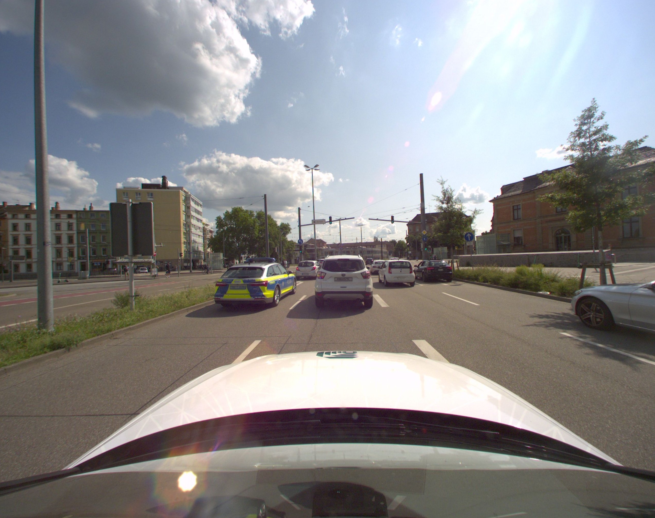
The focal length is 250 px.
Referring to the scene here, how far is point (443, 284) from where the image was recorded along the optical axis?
44.6 feet

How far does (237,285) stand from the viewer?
24.1 feet

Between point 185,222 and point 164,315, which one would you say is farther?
point 185,222

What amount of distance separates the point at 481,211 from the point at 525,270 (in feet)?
26.8

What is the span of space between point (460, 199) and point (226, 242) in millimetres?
73951

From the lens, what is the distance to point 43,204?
520 cm

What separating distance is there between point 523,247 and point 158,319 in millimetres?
49535

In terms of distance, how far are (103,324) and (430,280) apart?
52.3 feet

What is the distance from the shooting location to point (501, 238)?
34989 millimetres

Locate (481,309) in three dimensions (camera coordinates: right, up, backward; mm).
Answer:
(4480, -1451, -7087)

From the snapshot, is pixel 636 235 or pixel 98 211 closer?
pixel 636 235

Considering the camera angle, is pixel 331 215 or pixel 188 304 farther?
pixel 331 215

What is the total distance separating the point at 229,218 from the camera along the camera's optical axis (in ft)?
260

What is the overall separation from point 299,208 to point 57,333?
23.4 metres

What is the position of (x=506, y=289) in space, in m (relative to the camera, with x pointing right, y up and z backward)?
(8.14, -1.36, -11.05)

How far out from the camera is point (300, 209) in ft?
89.7

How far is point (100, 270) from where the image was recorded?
67.8 m

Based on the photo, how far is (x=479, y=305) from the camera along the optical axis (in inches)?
305

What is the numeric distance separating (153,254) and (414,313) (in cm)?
781

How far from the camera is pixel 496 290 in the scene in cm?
1081

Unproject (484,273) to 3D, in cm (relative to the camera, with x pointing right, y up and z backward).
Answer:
(900, -80, -1398)

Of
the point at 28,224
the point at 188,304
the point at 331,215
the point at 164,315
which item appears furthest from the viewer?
the point at 28,224

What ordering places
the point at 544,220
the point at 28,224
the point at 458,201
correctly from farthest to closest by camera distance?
the point at 28,224, the point at 544,220, the point at 458,201
